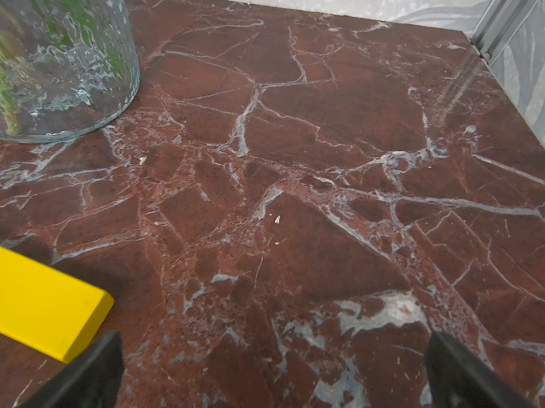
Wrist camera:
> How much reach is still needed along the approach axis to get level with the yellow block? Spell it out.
five centimetres
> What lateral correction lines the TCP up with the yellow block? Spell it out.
left thirteen centimetres
